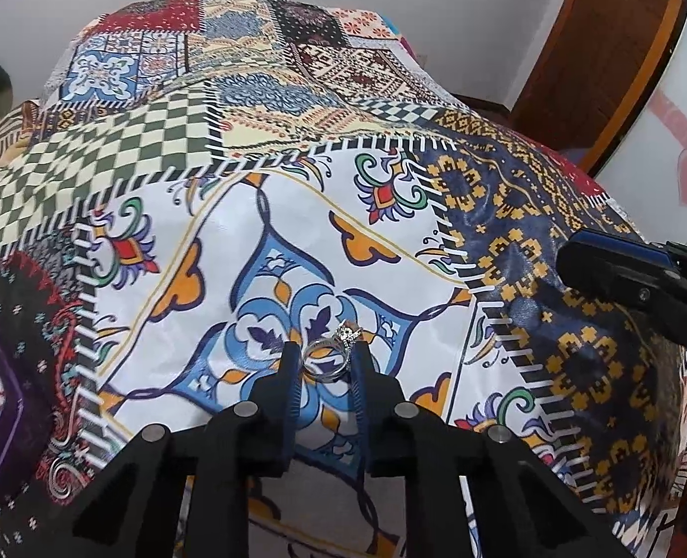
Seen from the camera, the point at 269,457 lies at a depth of sixty-four millimetres.
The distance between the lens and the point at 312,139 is one hundred seventy-one millimetres.
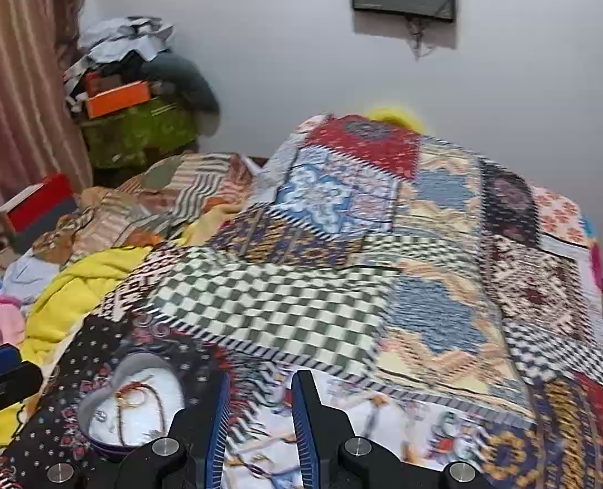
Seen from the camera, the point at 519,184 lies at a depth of six hundred seventy-four millimetres.
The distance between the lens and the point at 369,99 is one thousand three hundred eighty millimetres.
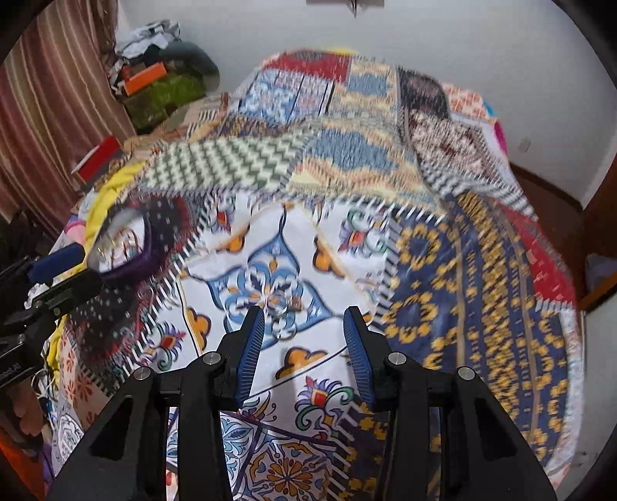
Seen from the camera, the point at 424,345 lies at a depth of one hundred thirty-eight millimetres.
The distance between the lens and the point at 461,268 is one hundred fifty-eight millimetres.
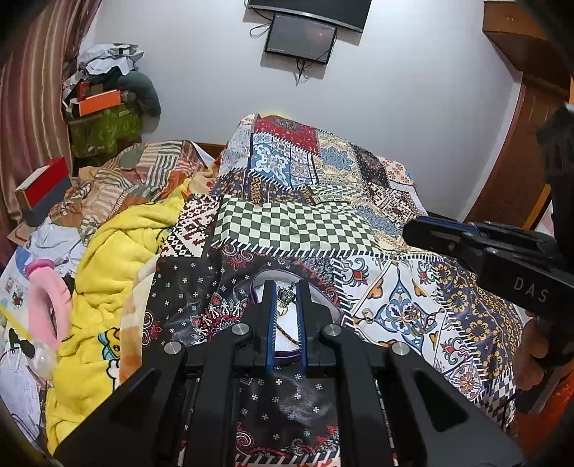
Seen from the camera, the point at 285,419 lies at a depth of one hundred forty-two millimetres.
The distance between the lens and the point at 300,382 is one hundred seventy-two millimetres.
